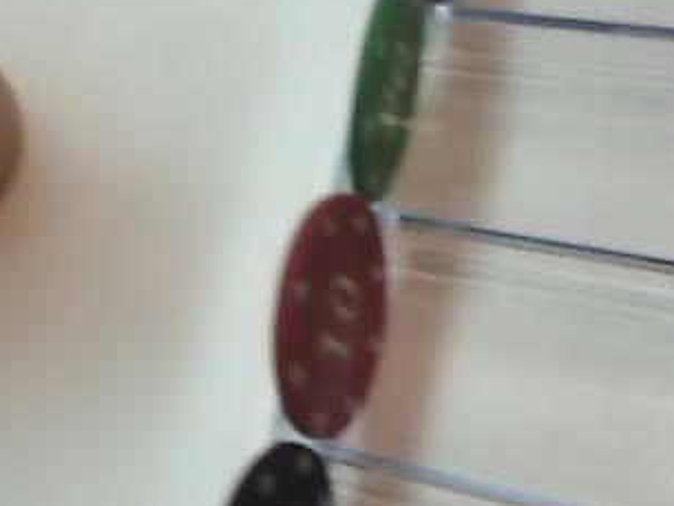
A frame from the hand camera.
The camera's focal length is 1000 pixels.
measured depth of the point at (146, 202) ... 0.193 m.
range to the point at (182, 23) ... 0.206 m.
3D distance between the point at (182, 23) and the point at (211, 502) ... 0.098 m.
